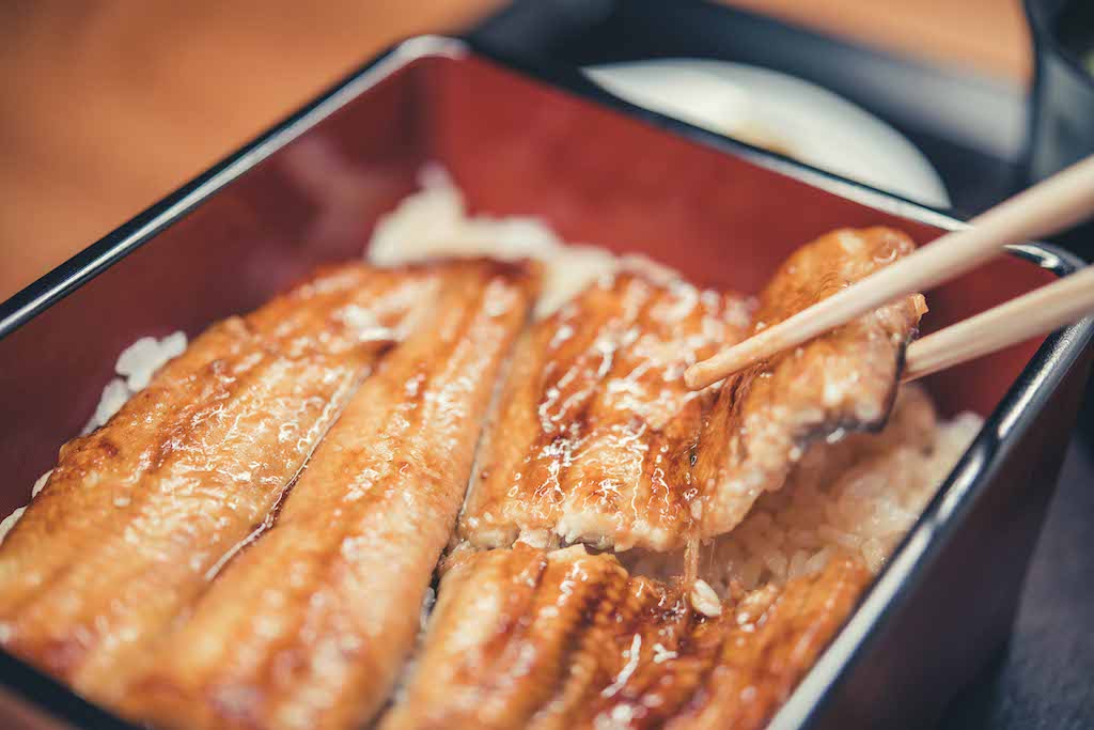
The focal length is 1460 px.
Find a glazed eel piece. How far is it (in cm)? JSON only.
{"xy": [663, 435], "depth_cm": 24.5}
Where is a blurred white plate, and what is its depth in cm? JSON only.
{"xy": [779, 119], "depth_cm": 33.1}
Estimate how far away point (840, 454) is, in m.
0.262
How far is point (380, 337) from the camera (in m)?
0.268
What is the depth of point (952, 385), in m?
0.265
